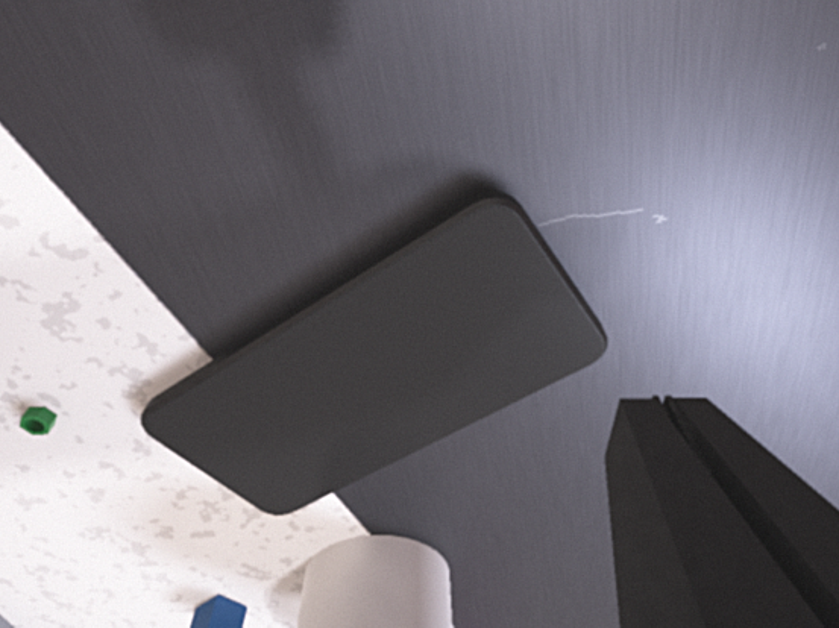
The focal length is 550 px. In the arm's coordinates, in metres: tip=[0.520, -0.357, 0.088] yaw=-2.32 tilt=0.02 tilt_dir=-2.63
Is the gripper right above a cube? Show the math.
Cube: pixel (219, 613)
Going straight down, the gripper lands at: (538, 184)
Offset right in the picture ≈ -0.130 m
Offset up in the picture ≈ -0.220 m
Picture right, in the arm's axes = (cos(yaw), sin(yaw)) = (cos(-2.32), sin(-2.32)) = (-0.681, -0.732)
Picture up, in the arm's axes = (-sin(yaw), cos(yaw)) = (0.732, -0.681)
Move = offset right × picture right + offset up × picture up = -0.130 × (-0.681, -0.732) + (-0.220) × (0.732, -0.681) = (-0.073, 0.245) m
New position = tip + move = (0.520, -0.357) + (-0.073, 0.245) = (0.447, -0.112) m
Distance to move = √((-0.073)² + 0.245²) = 0.256 m
Lined up (within 0.02 m)? 0.256 ≥ 0.02, so no
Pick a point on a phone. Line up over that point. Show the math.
Phone: pixel (384, 360)
Going straight down, the gripper lands at: (538, 184)
Offset right in the picture ≈ -0.046 m
Offset up in the picture ≈ -0.059 m
Picture right, in the arm's axes = (cos(yaw), sin(yaw)) = (cos(-2.32), sin(-2.32)) = (-0.681, -0.732)
Picture up, in the arm's axes = (-sin(yaw), cos(yaw)) = (0.732, -0.681)
Move = offset right × picture right + offset up × picture up = -0.046 × (-0.681, -0.732) + (-0.059) × (0.732, -0.681) = (-0.012, 0.074) m
New position = tip + move = (0.520, -0.357) + (-0.012, 0.074) = (0.508, -0.283) m
Distance to move = √((-0.012)² + 0.074²) = 0.075 m
Lined up already (within 0.02 m)? 0.075 ≥ 0.02, so no
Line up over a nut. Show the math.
Nut: pixel (38, 420)
Going straight down, the gripper lands at: (538, 184)
Offset right in the picture ≈ -0.170 m
Offset up in the picture ≈ -0.089 m
Picture right, in the arm's axes = (cos(yaw), sin(yaw)) = (cos(-2.32), sin(-2.32)) = (-0.681, -0.732)
Picture up, in the arm's axes = (-sin(yaw), cos(yaw)) = (0.732, -0.681)
Move = offset right × picture right + offset up × picture up = -0.170 × (-0.681, -0.732) + (-0.089) × (0.732, -0.681) = (0.051, 0.185) m
New position = tip + move = (0.520, -0.357) + (0.051, 0.185) = (0.571, -0.172) m
Distance to move = √(0.051² + 0.185²) = 0.192 m
Lined up already (within 0.02 m)? 0.192 ≥ 0.02, so no
